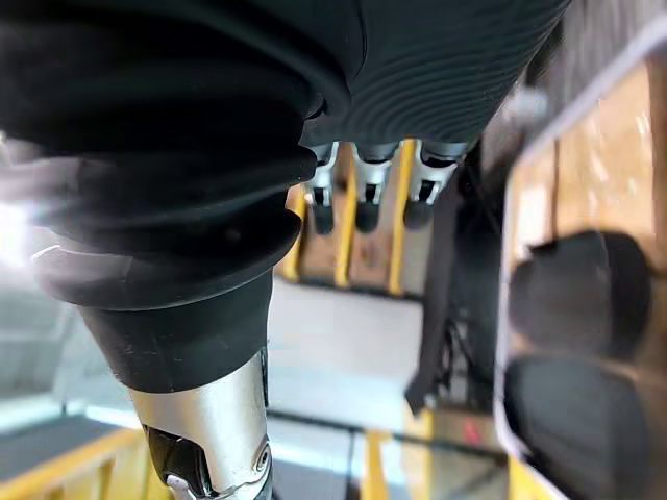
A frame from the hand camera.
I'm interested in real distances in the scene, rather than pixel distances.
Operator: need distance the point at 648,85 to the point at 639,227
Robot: 0.147 meters
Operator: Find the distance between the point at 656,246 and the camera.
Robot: 0.296 meters
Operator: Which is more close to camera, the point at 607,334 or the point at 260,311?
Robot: The point at 260,311
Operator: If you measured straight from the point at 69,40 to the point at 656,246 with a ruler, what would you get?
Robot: 0.434 meters
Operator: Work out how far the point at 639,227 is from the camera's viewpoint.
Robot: 0.306 meters
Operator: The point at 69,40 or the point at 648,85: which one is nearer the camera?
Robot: The point at 69,40
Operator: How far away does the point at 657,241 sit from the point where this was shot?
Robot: 0.296 meters
